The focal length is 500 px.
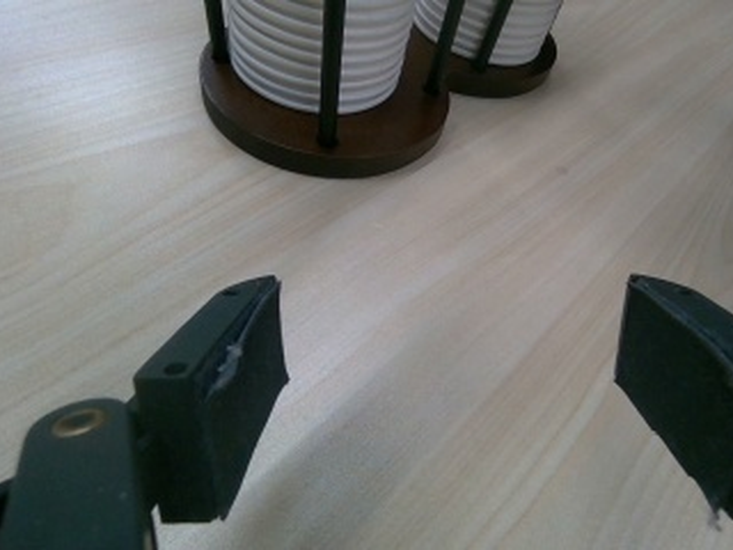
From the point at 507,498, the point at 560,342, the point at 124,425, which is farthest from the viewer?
the point at 560,342

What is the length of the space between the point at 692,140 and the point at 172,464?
0.998 feet

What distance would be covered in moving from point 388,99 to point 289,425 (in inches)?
5.60

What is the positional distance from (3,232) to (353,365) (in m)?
0.114

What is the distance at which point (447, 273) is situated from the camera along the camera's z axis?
176mm

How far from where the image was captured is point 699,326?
6.4cm

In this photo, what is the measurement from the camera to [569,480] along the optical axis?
0.138 m

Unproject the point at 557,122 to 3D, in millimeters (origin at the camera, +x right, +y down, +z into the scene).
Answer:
(99, -78, 248)

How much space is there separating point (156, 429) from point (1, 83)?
0.623 ft

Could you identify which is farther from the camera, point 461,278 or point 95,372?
point 461,278

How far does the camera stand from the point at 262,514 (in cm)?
12.2

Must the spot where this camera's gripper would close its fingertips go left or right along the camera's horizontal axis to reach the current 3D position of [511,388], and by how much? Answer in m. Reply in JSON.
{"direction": "right", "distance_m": 0.027}

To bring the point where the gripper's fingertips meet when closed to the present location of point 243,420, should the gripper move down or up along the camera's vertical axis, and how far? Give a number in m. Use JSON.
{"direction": "down", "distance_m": 0.018}

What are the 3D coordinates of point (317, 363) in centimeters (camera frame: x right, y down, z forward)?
(-1.4, 2.6, 14.8)

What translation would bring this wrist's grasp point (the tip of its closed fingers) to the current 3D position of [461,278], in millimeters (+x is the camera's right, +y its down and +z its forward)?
(16, -5, 64)

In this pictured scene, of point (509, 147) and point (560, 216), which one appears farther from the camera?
point (509, 147)

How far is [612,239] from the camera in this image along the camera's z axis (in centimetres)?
20.2

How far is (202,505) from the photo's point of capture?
72 millimetres

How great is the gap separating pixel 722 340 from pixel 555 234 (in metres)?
0.143

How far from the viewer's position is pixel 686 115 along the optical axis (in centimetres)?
28.2

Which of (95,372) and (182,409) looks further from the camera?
(95,372)

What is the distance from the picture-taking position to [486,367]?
0.156 metres

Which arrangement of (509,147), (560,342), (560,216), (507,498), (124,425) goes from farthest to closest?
(509,147) > (560,216) > (560,342) > (507,498) > (124,425)

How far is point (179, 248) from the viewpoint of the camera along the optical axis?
164 millimetres

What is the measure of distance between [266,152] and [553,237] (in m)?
0.118

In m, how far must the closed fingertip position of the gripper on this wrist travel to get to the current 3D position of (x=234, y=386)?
0.052

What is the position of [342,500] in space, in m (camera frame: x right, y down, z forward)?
(-0.006, 0.057, 0.126)
